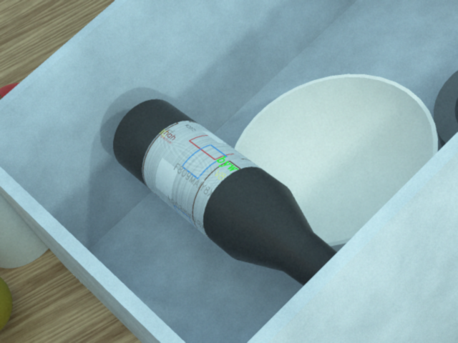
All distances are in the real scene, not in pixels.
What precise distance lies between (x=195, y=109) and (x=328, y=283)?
32.8cm

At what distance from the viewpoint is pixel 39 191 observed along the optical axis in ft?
2.510

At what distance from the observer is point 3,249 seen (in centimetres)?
82.6

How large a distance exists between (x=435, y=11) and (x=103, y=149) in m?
0.306

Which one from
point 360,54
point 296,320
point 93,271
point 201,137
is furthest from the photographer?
point 360,54

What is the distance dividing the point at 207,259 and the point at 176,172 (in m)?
0.114

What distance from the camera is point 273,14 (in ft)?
2.743

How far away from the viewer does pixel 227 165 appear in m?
0.675

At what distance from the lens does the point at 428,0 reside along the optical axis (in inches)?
34.07

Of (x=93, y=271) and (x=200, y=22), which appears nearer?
(x=93, y=271)

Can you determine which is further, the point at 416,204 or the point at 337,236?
the point at 337,236

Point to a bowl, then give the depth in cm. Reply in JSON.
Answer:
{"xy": [342, 148], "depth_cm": 79.0}

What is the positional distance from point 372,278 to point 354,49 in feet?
1.132

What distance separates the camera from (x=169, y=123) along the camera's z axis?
72.1 centimetres

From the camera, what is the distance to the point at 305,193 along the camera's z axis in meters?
0.780

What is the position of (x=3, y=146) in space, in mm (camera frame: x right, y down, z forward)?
(-162, -18, 724)

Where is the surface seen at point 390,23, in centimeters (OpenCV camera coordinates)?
(13.9, -12.8, 86.5)

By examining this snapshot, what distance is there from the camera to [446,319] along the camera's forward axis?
2.097 feet
